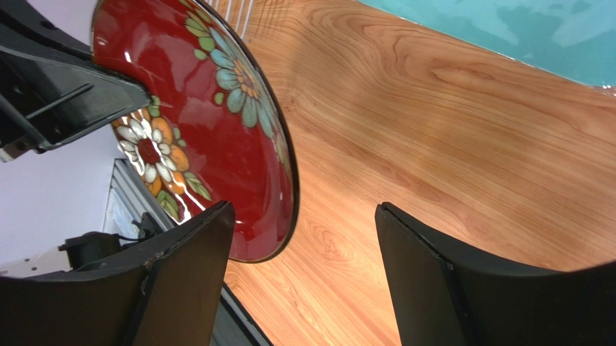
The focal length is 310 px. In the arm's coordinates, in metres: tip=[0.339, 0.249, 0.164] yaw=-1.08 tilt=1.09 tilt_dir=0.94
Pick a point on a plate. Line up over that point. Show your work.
Plate: pixel (210, 122)
Going straight down, the gripper lands at: (302, 207)
Offset right in the image ≈ -0.050 m
Offset up in the image ≈ 0.046 m
Image right, in the arm's axes = (cos(yaw), sin(yaw)) = (cos(-1.08), sin(-1.08)) = (0.471, -0.882)
Image up, in the arm's axes = (-sin(yaw), cos(yaw)) = (0.882, 0.471)
Move = offset right * image right + offset up * image up = -0.050 * (0.471, -0.882) + 0.046 * (0.882, 0.471) = (0.017, 0.066) m
Target = tip + move = (0.339, 0.249) + (0.017, 0.066) = (0.356, 0.315) m
Length of the move = sqrt(0.017^2 + 0.066^2) = 0.068 m
Already lined up (within 0.02 m)? 0.068 >= 0.02, so no
